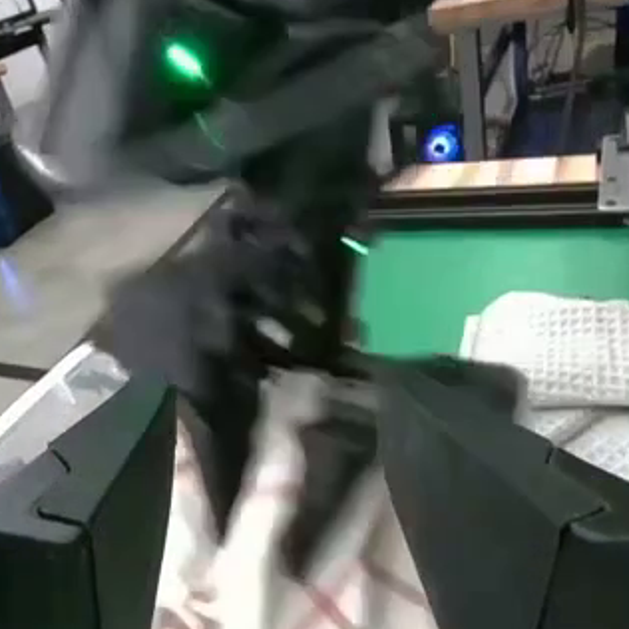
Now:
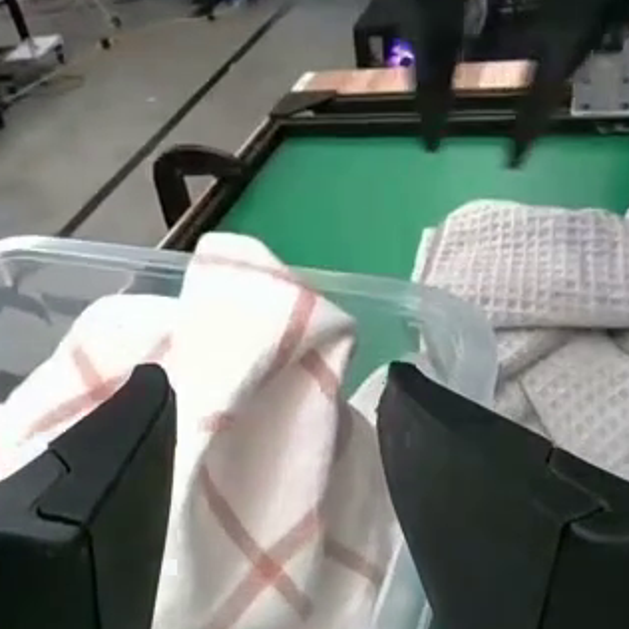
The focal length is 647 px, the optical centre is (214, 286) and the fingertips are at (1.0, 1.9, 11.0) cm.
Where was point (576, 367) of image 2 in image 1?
[610, 441]
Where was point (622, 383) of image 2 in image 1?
out of view
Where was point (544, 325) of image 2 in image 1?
[579, 404]
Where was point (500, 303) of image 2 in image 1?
[539, 385]
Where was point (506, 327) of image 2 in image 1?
[545, 406]
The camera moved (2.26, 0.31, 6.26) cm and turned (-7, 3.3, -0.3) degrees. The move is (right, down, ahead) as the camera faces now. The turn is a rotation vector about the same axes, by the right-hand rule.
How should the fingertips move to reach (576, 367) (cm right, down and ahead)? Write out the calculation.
In image 1: (610, 441)
Lens distortion: small, but the shift is too small to rely on once the turn is undone
Depth by eye ≈ 31.5 cm
Right of the camera ≈ 17.8 cm
Down from the camera ≈ 4.0 cm
Offset = (right, down, depth) - fingertips = (17.8, 4.0, 31.5) - (1.0, 1.9, 11.0) = (16.8, 2.1, 20.5) cm
Would the fingertips close on that exact spot? no
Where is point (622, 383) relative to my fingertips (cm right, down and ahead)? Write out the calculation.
In image 1: out of view, so can't triangulate
Depth by eye ≈ 30.4 cm
Right of the camera ≈ 19.4 cm
Down from the camera ≈ 4.6 cm
Offset = (right, down, depth) - fingertips = (19.4, 4.6, 30.4) - (1.0, 1.9, 11.0) = (18.4, 2.7, 19.4) cm
Would the fingertips close on that exact spot? no
